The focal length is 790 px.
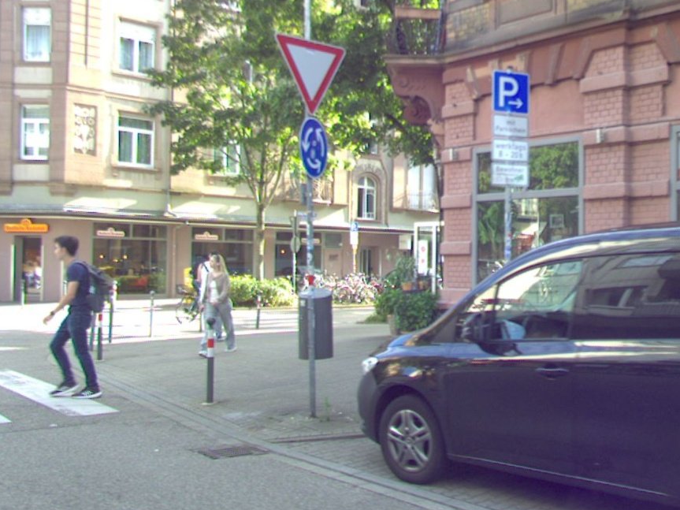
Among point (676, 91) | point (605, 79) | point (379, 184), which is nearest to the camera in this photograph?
point (676, 91)

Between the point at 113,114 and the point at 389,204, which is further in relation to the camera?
the point at 389,204

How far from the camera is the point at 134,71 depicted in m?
32.7

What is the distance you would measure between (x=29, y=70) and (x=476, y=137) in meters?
24.2

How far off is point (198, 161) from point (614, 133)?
21764mm

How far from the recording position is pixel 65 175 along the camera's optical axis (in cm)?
3091

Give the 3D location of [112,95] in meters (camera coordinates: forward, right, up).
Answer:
(32.00, -8.45, 5.94)

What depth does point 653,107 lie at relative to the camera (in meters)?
9.26

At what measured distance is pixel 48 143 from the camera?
102 ft

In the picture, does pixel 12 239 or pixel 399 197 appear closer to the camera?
pixel 12 239

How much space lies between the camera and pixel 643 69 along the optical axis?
367 inches

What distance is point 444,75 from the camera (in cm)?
1207

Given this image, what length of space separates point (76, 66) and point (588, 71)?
82.5ft

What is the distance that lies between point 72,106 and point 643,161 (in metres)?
25.8

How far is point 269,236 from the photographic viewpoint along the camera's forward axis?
35704mm

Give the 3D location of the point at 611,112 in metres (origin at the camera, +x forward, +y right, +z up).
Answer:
(9.60, 3.46, 1.77)

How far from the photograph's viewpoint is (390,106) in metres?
22.8

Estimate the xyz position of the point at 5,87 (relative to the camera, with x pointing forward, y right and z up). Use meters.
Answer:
(31.25, -11.90, 5.94)

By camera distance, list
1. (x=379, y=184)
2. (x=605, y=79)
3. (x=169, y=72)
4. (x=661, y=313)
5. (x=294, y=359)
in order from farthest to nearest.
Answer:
1. (x=379, y=184)
2. (x=169, y=72)
3. (x=294, y=359)
4. (x=605, y=79)
5. (x=661, y=313)

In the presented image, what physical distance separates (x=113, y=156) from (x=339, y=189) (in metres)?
10.4

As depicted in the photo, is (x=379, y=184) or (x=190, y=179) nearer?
(x=190, y=179)

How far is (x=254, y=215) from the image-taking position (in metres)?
35.4

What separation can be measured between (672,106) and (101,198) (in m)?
26.0
